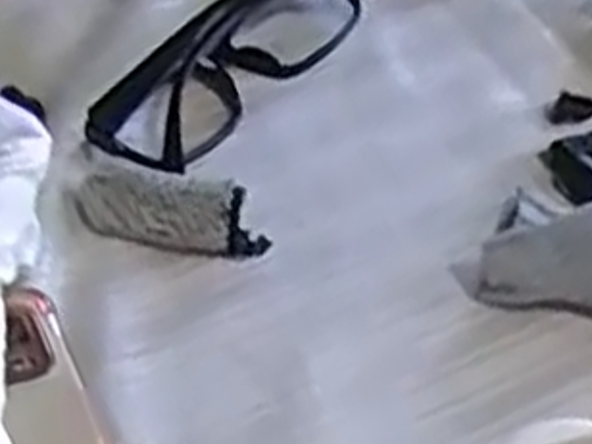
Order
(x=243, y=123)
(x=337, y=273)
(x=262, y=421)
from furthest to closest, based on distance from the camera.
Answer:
(x=243, y=123)
(x=337, y=273)
(x=262, y=421)

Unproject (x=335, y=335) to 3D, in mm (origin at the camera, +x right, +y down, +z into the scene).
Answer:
(13, 37, 448)

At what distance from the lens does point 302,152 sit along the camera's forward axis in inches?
20.17

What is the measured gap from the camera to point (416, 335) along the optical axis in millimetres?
455

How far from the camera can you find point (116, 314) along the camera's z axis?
45.1cm

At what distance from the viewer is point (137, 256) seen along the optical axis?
0.47 m

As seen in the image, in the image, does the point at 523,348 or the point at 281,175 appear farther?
the point at 281,175

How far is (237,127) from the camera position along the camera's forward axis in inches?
20.33

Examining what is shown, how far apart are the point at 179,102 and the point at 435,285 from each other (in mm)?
114

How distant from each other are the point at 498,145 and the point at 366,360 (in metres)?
0.11

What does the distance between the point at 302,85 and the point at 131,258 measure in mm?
110

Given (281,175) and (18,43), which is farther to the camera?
(18,43)

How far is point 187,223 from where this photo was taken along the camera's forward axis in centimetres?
46.5

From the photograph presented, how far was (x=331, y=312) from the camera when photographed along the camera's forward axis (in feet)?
1.50

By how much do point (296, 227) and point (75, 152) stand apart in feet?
0.28

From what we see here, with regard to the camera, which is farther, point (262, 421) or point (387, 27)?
point (387, 27)

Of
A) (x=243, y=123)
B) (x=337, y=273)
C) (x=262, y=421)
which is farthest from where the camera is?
(x=243, y=123)

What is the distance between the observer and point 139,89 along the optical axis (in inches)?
19.65

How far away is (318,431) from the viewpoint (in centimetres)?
42.1

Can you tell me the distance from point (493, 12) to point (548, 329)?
0.17m

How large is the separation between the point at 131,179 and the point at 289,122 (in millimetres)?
72

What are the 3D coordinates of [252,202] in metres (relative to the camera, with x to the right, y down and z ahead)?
(-0.015, -0.007, 0.479)

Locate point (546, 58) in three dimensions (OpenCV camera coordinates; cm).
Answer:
(9.4, -6.2, 54.0)
